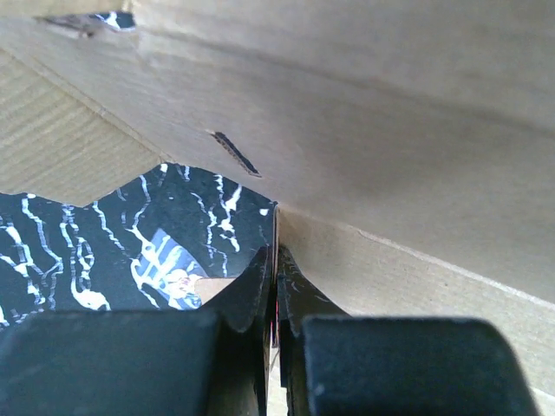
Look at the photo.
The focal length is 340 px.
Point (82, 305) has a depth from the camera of 27 cm.
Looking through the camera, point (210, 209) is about 26 cm away.
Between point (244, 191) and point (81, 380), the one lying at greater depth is point (244, 191).
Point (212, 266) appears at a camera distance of 26 cm.
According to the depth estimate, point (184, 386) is 3 cm from the camera.
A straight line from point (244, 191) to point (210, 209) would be 3 cm long.
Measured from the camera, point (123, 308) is 27 cm away.
